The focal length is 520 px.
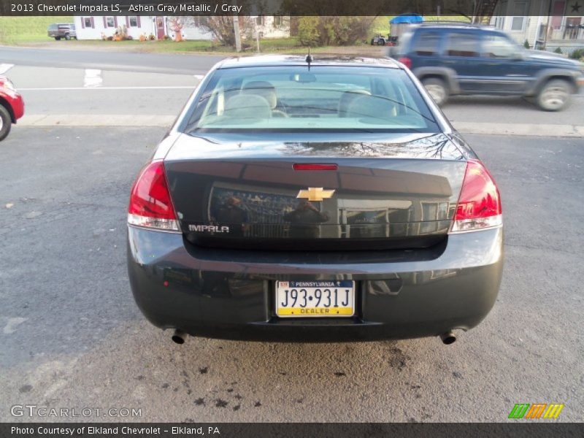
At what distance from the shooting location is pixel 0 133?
328 inches

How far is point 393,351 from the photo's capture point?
120 inches

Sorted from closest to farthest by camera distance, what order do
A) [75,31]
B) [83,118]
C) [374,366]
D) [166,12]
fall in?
[374,366]
[83,118]
[166,12]
[75,31]

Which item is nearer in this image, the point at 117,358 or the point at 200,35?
the point at 117,358

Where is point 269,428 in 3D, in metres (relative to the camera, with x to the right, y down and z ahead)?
(-0.10, 0.98, 2.46)

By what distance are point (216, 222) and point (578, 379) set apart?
207 centimetres

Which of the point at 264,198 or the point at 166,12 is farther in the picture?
the point at 166,12

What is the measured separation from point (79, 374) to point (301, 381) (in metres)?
1.19

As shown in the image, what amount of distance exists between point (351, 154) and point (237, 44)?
3003cm

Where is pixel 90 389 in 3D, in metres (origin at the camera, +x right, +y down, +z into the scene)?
(-1.04, 0.88, 2.69)

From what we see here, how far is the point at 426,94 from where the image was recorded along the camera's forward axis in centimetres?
336

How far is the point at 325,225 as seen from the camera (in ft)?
7.72

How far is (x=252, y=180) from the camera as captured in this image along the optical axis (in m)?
2.35

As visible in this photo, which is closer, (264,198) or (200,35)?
(264,198)

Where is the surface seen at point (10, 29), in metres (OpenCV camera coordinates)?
(-27.60, -18.58, 51.31)

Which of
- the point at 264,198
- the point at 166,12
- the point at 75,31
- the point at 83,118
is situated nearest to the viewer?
the point at 264,198

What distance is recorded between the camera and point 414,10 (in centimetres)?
4528

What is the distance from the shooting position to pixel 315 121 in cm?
306

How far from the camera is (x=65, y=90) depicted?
560 inches

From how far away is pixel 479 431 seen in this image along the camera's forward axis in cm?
243

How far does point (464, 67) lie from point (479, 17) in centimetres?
2619

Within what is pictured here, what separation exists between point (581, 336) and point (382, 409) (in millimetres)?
1443

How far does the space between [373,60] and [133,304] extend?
8.06 feet
